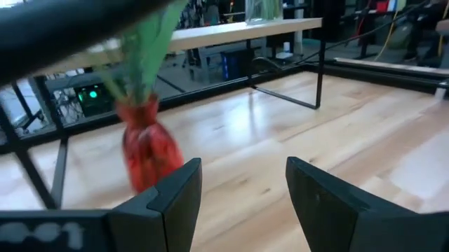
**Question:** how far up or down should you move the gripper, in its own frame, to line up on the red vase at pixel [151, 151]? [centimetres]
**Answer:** Down 2.9 cm.

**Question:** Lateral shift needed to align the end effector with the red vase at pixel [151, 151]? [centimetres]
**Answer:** Left 7.3 cm.

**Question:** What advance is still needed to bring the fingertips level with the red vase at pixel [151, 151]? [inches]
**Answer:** 3.0 in.

